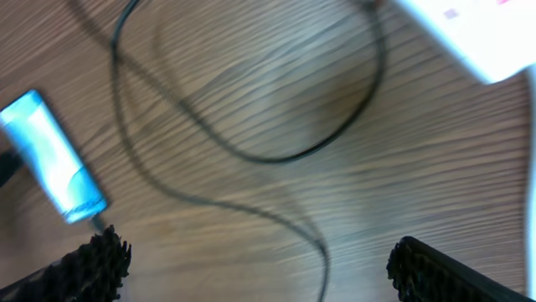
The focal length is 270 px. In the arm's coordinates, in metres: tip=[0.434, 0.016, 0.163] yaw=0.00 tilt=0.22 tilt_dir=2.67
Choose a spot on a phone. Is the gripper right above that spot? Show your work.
Phone: at (38, 137)
Spot straight below the gripper: (303, 130)
Gap right in the image: about -0.314 m
Gap up in the image: about -0.029 m
Image right, in the arm's axes = (cos(yaw), sin(yaw)) = (cos(0.00), sin(0.00)) = (1.000, 0.000)
Image up, in the arm's axes = (-sin(yaw), cos(yaw)) = (0.000, 1.000)
Move = gap right * image right + gap up * image up = -0.314 * (1.000, 0.000) + (-0.029) * (0.000, 1.000) = (-0.314, -0.029) m
New position = tip + move = (0.434, 0.016) + (-0.314, -0.029) = (0.120, -0.013) m
Length of the move = sqrt((-0.314)^2 + (-0.029)^2) = 0.315 m
Lined up (within 0.02 m)? 0.315 >= 0.02, so no
